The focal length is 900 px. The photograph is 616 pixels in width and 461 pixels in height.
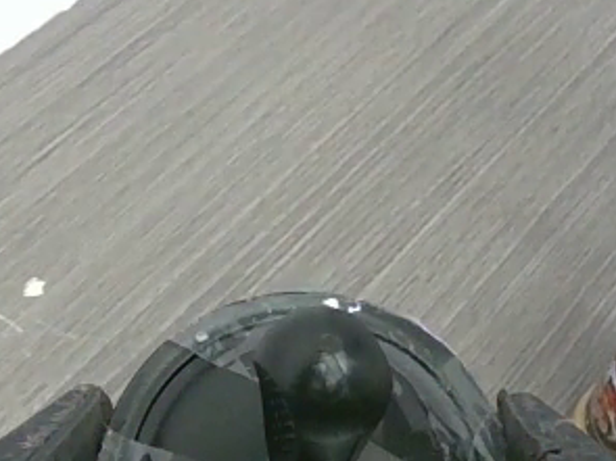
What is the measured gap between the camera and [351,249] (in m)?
0.347

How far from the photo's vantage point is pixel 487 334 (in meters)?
0.325

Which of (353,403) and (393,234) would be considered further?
(393,234)

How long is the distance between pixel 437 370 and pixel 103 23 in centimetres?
31.9

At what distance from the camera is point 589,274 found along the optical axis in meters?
0.339

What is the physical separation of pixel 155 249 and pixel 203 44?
4.25 inches

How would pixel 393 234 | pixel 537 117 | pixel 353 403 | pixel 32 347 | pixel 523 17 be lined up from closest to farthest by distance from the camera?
1. pixel 353 403
2. pixel 32 347
3. pixel 393 234
4. pixel 537 117
5. pixel 523 17

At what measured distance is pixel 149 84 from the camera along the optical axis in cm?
39.5

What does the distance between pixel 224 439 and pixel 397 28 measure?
311 millimetres

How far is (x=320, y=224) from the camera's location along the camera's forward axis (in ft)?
1.158

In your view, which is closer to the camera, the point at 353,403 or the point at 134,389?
the point at 353,403

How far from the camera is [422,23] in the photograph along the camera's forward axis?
1.353ft

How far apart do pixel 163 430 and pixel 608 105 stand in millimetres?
305

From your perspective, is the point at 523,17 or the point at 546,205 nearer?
the point at 546,205

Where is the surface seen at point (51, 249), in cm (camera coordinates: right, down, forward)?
(-9.9, 0.8, 34.9)

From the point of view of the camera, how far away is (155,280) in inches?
13.39

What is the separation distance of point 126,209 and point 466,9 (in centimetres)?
18.0

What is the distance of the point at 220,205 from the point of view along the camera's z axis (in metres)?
0.359

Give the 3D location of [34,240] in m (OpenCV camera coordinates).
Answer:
(-0.106, 0.005, 0.351)

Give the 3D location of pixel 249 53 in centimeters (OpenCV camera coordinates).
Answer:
(-2.6, -7.7, 40.4)

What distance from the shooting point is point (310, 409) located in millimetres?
99

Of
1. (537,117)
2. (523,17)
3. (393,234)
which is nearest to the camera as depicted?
(393,234)

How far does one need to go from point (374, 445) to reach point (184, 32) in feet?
1.030
